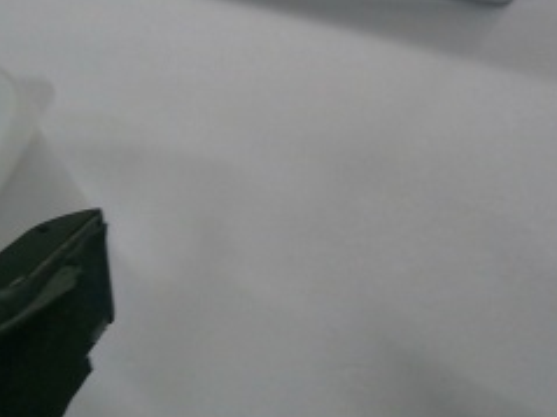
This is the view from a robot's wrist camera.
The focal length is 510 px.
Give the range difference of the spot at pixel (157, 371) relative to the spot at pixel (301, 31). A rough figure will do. -87 mm
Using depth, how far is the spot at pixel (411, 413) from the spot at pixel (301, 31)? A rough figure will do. 174 mm
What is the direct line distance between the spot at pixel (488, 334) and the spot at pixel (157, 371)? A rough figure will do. 95 mm
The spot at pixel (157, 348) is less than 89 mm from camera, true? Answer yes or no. No
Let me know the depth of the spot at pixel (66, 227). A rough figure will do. 82 mm
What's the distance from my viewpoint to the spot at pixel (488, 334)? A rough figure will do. 140 mm
